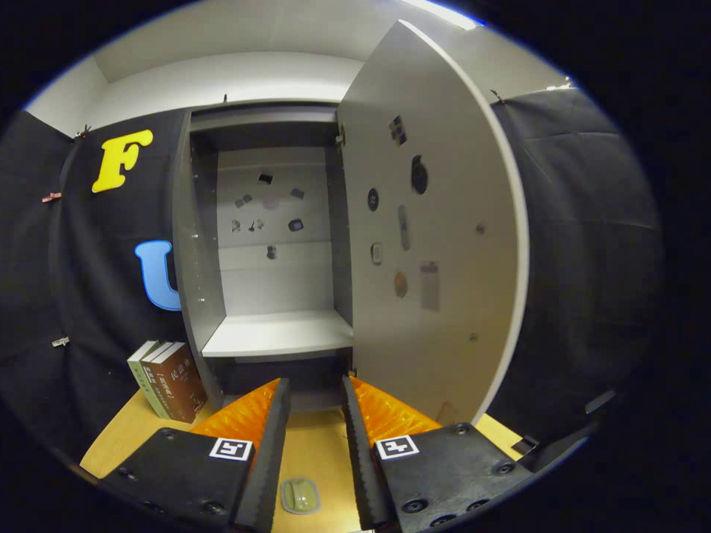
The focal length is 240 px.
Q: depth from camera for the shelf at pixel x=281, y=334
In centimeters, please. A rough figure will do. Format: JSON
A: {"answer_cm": 51}
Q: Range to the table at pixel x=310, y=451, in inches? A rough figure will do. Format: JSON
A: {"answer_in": 16}
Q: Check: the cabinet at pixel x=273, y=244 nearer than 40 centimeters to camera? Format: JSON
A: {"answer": false}
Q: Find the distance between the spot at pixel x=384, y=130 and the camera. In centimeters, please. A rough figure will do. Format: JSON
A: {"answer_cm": 27}
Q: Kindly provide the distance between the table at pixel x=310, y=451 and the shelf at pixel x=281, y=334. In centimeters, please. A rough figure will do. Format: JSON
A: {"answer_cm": 35}
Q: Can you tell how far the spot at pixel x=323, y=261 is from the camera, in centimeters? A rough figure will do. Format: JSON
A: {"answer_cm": 72}
